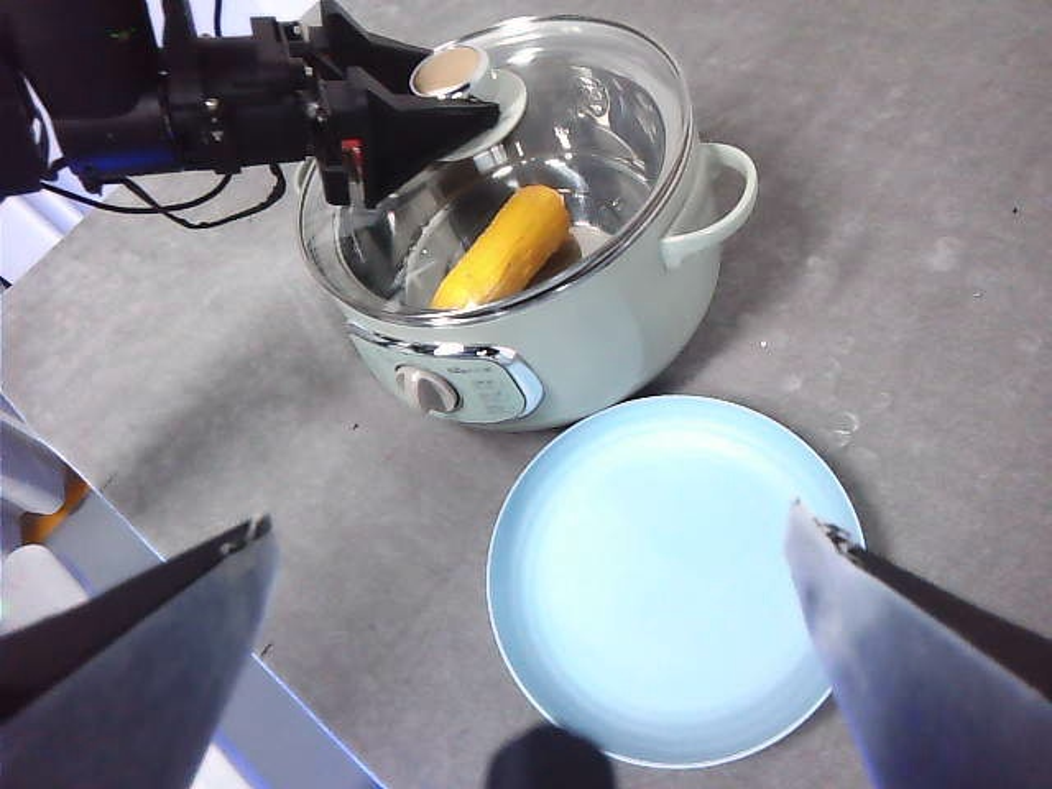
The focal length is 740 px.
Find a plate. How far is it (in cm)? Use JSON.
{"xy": [648, 620], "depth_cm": 40.1}
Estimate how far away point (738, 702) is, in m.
0.367
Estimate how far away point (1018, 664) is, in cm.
8.4
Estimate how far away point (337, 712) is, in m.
0.431
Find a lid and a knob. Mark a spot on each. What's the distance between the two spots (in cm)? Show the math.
Lid: pixel (600, 135), depth ~ 49.5 cm
Knob: pixel (424, 390), depth ~ 42.6 cm
Gap in the image plane ~ 20.1 cm
Depth gap = 49.5 - 42.6 = 6.9 cm
Straight-line distance = sqrt(gap in the image plane**2 + depth gap**2) = sqrt(20.1**2 + 6.9**2) = 21.3 cm
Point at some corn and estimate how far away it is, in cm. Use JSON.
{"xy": [528, 229], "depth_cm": 46.3}
